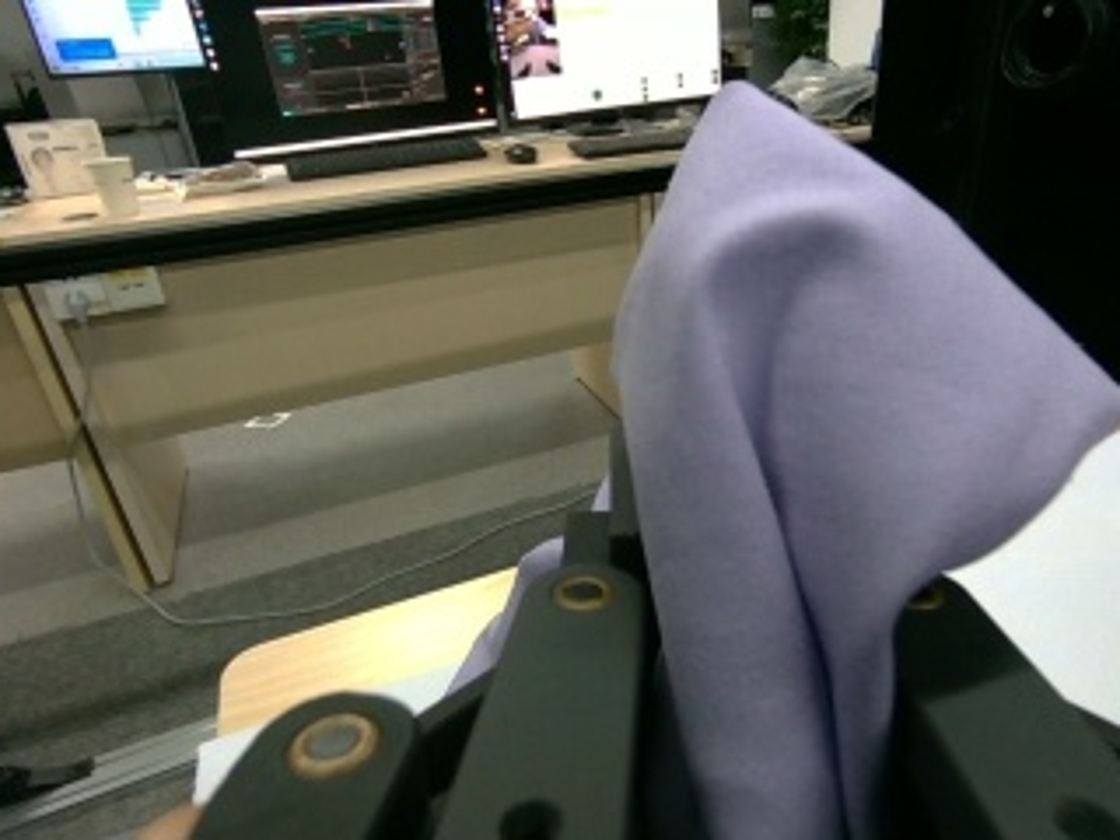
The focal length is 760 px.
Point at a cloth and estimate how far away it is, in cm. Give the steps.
Position in the image: (824, 456)
Edges: (668, 665), (945, 219)
Size in pixels = sqrt((945 - 668)^2 + (665 - 219)^2) = 525 px
Real size ≈ 5.0 cm
Depth = focal length * real size / size in pixels = 760 * 5.0 / 525 = 7.2 cm
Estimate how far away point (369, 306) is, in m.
1.567
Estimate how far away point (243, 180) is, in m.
1.542
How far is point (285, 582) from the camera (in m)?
1.616
